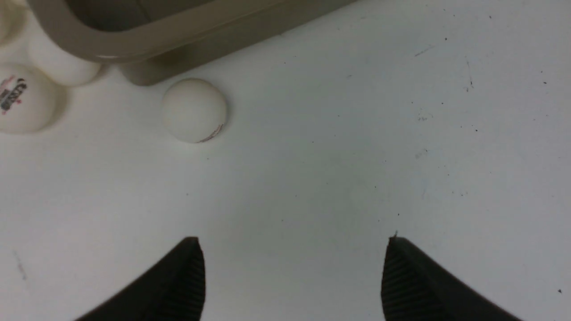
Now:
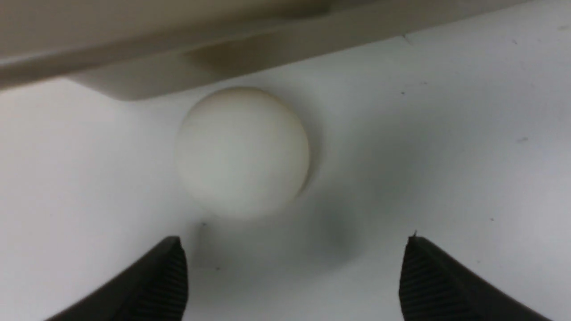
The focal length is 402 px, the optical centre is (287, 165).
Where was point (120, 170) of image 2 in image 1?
[136, 126]
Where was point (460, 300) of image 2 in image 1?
on the gripper
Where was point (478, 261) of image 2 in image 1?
[328, 139]
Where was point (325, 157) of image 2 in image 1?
[242, 103]
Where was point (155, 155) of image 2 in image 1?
[153, 115]
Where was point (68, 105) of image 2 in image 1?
[100, 98]
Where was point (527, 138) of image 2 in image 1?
[344, 77]
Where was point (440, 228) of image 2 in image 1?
[307, 127]
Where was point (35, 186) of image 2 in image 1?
[94, 140]
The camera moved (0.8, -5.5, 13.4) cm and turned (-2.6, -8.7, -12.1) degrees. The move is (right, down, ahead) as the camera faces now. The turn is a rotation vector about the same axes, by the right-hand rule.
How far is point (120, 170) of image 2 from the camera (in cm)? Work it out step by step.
In image 1: (136, 126)
Lens distortion: small
Corrected for the turn = (136, 126) rotated by (2.6, 8.7, 12.1) degrees = (214, 86)
Parallax in x = 214 − 120 = 94 px
Pixels from centre = 214 − 287 = -73 px
Depth = (focal length × move right − pixels from centre × move ahead) ÷ parallax = (402 × 0.8 − (-73) × 13.4) ÷ 94 = (321.6 − (-978.2)) ÷ 94 = 1299.8 ÷ 94 = 13.8 cm
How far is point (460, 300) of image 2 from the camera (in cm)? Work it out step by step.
In image 1: it moves with the camera, so can't triangulate
Estimated depth ≈ 8.5 cm
